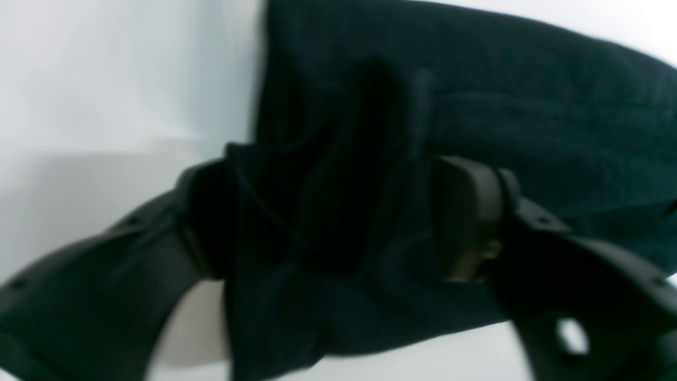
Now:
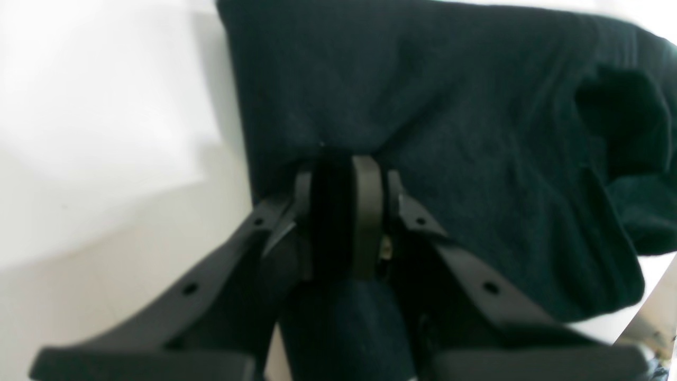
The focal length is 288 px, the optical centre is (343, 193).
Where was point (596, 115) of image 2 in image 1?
out of view
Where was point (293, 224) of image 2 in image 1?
on the gripper
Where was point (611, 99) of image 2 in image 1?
out of view
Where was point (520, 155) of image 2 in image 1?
out of view
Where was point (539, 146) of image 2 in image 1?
out of view
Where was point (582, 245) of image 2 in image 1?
out of view
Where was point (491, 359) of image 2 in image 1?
on the gripper
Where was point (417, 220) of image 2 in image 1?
on the gripper
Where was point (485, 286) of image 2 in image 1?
on the gripper
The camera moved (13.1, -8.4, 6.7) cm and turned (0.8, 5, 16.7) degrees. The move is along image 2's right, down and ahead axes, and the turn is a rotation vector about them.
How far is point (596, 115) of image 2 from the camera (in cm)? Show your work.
In image 1: out of view, so can't triangulate
Depth ~ 18.7 cm
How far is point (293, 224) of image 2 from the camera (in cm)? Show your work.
In image 1: it moves with the camera, so can't triangulate
Depth ~ 8.8 cm
